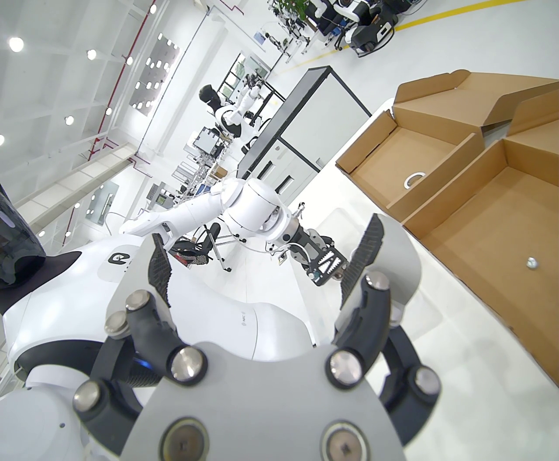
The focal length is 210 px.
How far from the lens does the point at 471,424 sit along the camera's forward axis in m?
0.234

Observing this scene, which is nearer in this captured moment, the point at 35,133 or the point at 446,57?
the point at 446,57

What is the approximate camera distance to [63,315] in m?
0.299

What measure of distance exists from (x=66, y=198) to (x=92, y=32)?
3.505m

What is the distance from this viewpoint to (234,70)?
5005 mm

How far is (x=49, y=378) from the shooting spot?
252 mm

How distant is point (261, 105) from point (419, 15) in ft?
7.390

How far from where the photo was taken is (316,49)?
4.016 m

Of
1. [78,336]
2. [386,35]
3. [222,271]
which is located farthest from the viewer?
[222,271]

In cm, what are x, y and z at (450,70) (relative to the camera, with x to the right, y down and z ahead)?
(140.9, -118.7, 145.6)

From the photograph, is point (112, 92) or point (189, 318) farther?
point (112, 92)

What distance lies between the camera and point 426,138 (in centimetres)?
52.4

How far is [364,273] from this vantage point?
8.0 cm

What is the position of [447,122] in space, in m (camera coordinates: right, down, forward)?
(0.395, -0.225, 0.427)

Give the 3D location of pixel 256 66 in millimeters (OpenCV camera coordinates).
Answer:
(-282, -3834, 4949)

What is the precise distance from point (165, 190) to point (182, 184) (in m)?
0.884

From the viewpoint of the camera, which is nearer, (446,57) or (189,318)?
(189,318)

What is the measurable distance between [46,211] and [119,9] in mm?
4562

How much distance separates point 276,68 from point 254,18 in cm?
110.0

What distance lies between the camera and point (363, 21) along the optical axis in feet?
8.159

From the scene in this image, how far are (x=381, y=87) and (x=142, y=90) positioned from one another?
231.39 inches

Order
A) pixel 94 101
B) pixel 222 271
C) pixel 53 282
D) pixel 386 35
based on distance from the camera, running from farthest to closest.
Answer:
pixel 94 101 → pixel 222 271 → pixel 386 35 → pixel 53 282

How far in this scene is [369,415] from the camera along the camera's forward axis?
46mm
